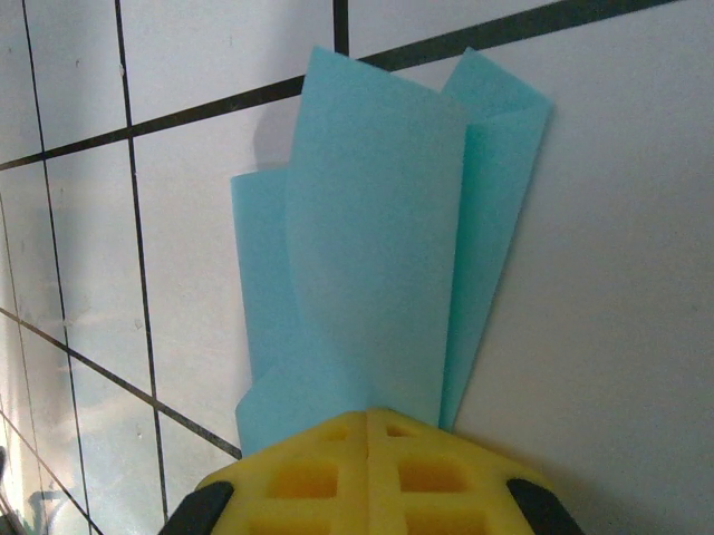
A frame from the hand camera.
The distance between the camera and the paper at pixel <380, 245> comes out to 86 mm.
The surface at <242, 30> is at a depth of 106 mm.
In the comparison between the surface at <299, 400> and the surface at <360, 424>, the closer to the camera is the surface at <360, 424>.
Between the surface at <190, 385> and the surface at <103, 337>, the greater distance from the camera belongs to the surface at <103, 337>.
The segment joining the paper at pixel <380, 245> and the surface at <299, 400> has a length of 48 mm.
